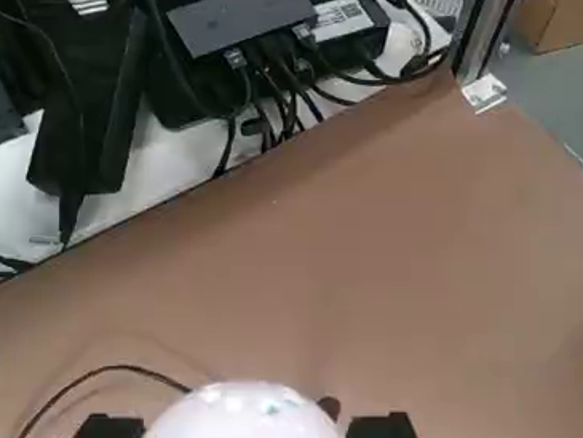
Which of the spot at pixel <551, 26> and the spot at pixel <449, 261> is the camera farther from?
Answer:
the spot at pixel <551, 26>
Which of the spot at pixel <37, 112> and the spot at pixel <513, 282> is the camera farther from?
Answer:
the spot at pixel <37, 112>
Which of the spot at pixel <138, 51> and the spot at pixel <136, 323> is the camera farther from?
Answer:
the spot at pixel <138, 51>
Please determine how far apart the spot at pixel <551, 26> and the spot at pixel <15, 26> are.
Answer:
1.639 m
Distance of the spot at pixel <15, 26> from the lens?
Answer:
0.579 m
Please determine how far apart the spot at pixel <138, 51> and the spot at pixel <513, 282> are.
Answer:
0.410 m
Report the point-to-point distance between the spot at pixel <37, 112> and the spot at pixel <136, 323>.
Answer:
0.275 m
